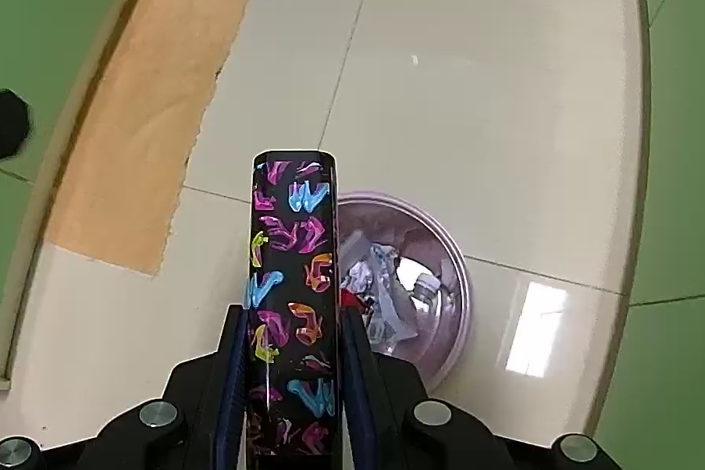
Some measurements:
How far is the patterned case from where the picture was taken, in centimetres?
Answer:
11.2 cm
Give me the width of the patterned case, please. (in centimetres)
Answer:
2.1 cm
